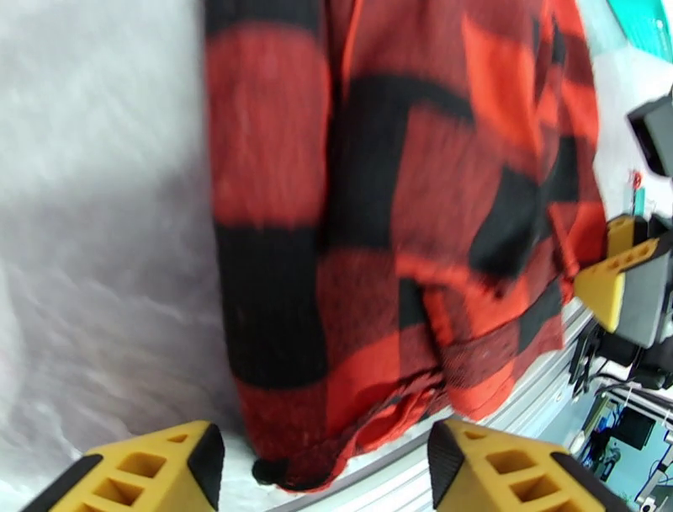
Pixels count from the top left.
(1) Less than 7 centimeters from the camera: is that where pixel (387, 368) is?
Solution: No
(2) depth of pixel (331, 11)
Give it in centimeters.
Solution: 7.0
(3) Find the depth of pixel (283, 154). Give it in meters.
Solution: 0.065
